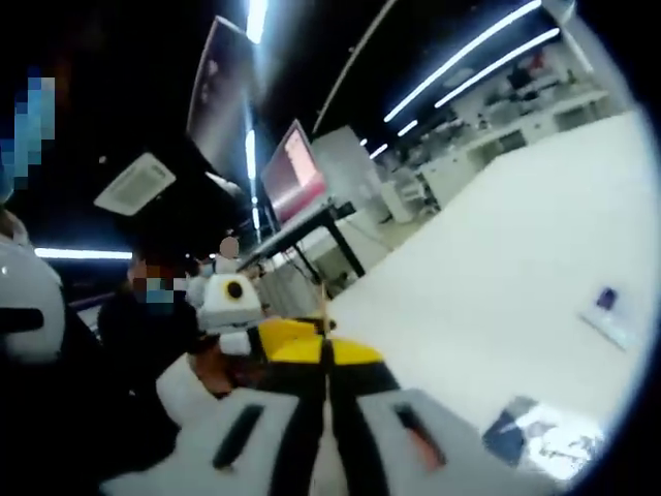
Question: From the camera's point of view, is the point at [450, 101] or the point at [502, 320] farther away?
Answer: It's the point at [450, 101].

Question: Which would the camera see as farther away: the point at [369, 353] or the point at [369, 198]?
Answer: The point at [369, 198] is further away.

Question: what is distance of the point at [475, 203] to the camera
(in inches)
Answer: It's about 17.0 inches away.

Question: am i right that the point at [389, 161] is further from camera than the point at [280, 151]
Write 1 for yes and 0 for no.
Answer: 1

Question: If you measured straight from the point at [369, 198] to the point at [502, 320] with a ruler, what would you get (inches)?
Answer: The distance is about 180.1 inches.

